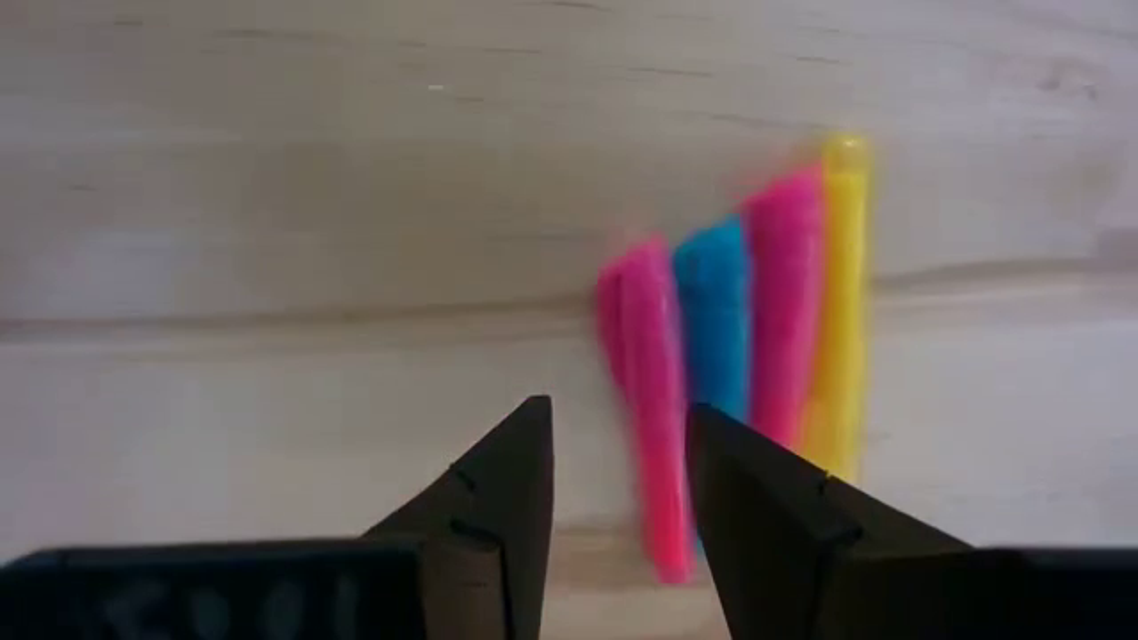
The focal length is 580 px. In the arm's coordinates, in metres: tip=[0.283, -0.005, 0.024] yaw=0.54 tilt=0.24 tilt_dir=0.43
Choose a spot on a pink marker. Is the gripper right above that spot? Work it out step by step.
Pink marker: pixel (779, 210)
Where the gripper would land: (601, 384)
Offset right in the image ≈ 0.033 m
Offset up in the image ≈ 0.037 m
Image right, in the arm's axes = (cos(yaw), sin(yaw)) = (cos(0.54), sin(0.54)) = (0.858, 0.514)
Image up, in the arm's axes = (-sin(yaw), cos(yaw)) = (-0.514, 0.858)
Move = offset right × image right + offset up × image up = 0.033 × (0.858, 0.514) + 0.037 × (-0.514, 0.858) = (0.009, 0.049) m
New position = tip + move = (0.283, -0.005) + (0.009, 0.049) = (0.292, 0.044) m
Distance to move = √(0.009² + 0.049²) = 0.050 m
Lined up (within 0.02 m)? 0.050 ≥ 0.02, so no
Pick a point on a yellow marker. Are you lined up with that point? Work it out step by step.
Yellow marker: pixel (836, 400)
Where the gripper would land: (601, 384)
Offset right in the image ≈ 0.051 m
Offset up in the image ≈ -0.005 m
Image right, in the arm's axes = (cos(yaw), sin(yaw)) = (cos(0.54), sin(0.54)) = (0.858, 0.514)
Image up, in the arm's axes = (-sin(yaw), cos(yaw)) = (-0.514, 0.858)
Move = offset right × image right + offset up × image up = 0.051 × (0.858, 0.514) + (-0.005) × (-0.514, 0.858) = (0.046, 0.022) m
New position = tip + move = (0.283, -0.005) + (0.046, 0.022) = (0.329, 0.017) m
Distance to move = √(0.046² + 0.022²) = 0.051 m
Lined up (within 0.02 m)? 0.051 ≥ 0.02, so no
